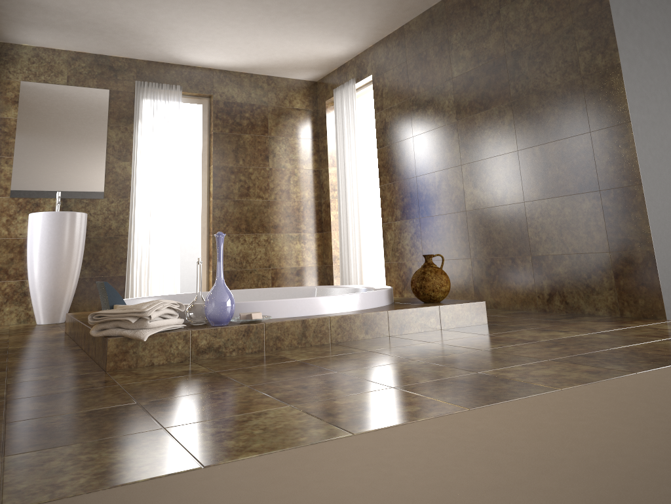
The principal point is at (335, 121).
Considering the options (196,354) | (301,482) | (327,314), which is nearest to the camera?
(301,482)

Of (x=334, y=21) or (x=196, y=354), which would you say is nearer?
(x=196, y=354)

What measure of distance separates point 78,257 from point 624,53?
4.44 metres

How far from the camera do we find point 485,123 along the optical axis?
425 centimetres

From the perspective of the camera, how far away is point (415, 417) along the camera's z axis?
1.36 m

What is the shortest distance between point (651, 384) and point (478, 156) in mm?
2762

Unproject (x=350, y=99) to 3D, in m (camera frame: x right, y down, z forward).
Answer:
(0.16, -0.23, 5.97)

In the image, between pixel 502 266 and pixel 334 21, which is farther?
pixel 334 21

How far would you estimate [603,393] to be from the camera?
1.50 metres

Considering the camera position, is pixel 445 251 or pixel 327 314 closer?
pixel 327 314

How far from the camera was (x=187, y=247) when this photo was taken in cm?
813

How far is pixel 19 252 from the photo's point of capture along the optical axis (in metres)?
4.91

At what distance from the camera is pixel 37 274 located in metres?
4.62

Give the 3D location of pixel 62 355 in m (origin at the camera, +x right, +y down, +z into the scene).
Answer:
(-1.32, 1.13, 2.73)

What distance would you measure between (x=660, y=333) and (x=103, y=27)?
4.66 meters

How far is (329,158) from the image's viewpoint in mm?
6404

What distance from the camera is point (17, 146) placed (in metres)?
5.09

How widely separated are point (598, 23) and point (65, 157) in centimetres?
458

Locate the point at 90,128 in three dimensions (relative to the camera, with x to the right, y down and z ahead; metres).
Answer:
(-2.35, 0.06, 5.43)

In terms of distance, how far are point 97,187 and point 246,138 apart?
1589 millimetres

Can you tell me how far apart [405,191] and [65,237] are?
115 inches

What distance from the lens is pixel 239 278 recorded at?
5789 mm

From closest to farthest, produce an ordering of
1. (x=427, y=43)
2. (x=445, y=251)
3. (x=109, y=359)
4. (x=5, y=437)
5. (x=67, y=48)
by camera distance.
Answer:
(x=5, y=437) < (x=109, y=359) < (x=445, y=251) < (x=427, y=43) < (x=67, y=48)
